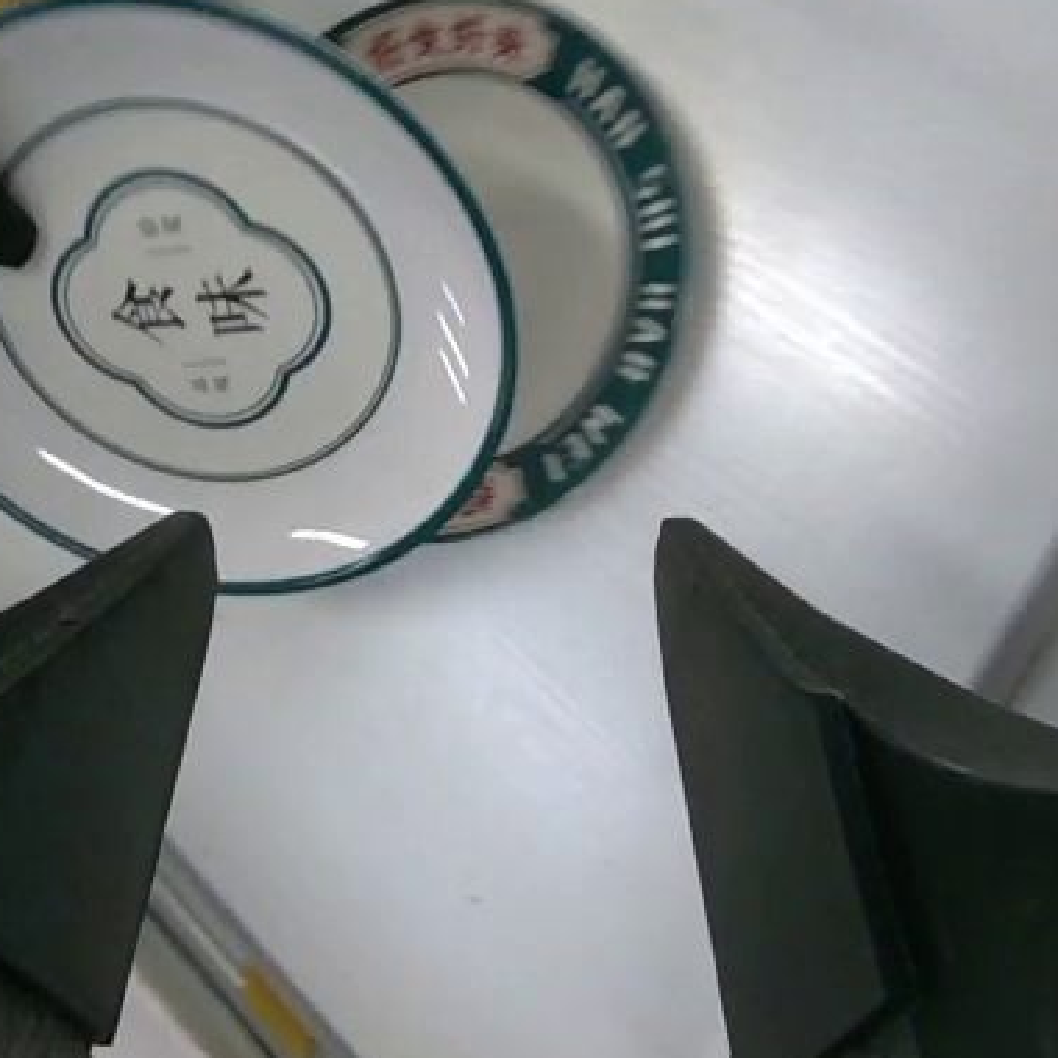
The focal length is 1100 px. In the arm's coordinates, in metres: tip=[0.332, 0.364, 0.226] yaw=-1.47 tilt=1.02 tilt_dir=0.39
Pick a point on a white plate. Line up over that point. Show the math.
White plate: pixel (555, 132)
Where the gripper would land: (731, 520)
Offset right in the image ≈ -0.051 m
Offset up in the image ≈ 0.123 m
Image right, in the arm's axes = (cos(yaw), sin(yaw)) = (cos(-1.47), sin(-1.47)) = (0.101, -0.995)
Image up, in the arm's axes = (-sin(yaw), cos(yaw)) = (0.995, 0.101)
Move = offset right * image right + offset up * image up = -0.051 * (0.101, -0.995) + 0.123 * (0.995, 0.101) = (0.117, 0.063) m
Target = tip + move = (0.332, 0.364) + (0.117, 0.063) = (0.449, 0.427) m
Distance to move = sqrt(0.117^2 + 0.063^2) = 0.133 m
Lined up before the move (within 0.02 m)? 0.133 >= 0.02, so no
